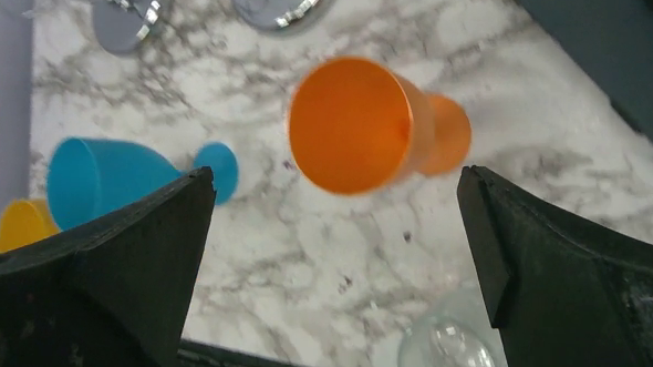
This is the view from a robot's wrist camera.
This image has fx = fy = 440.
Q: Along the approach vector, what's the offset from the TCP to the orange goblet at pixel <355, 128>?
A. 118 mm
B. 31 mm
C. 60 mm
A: A
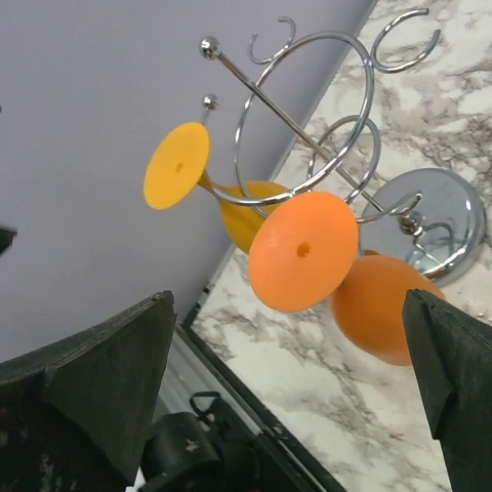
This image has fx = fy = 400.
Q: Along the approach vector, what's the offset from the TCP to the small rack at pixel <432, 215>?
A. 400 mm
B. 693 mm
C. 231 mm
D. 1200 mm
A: C
